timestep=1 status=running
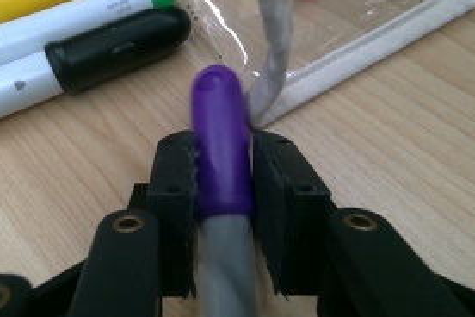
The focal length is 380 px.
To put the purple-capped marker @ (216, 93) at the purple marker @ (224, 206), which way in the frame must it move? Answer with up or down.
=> Down
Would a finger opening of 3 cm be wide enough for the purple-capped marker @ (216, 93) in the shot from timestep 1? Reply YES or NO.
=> YES
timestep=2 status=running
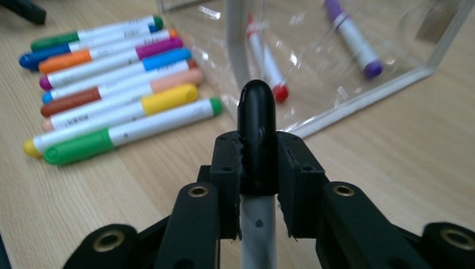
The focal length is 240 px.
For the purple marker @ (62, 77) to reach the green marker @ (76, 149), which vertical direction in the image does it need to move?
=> Down
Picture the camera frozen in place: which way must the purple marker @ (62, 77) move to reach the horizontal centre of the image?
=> Right
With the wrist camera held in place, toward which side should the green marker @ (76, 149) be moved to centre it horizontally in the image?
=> Right
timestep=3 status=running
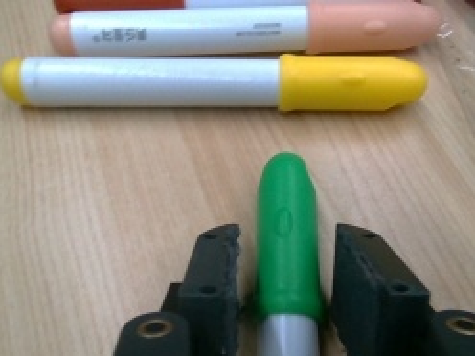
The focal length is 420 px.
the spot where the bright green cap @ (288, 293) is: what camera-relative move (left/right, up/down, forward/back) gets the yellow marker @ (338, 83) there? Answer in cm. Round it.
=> Left 2 cm, down 6 cm and back 5 cm
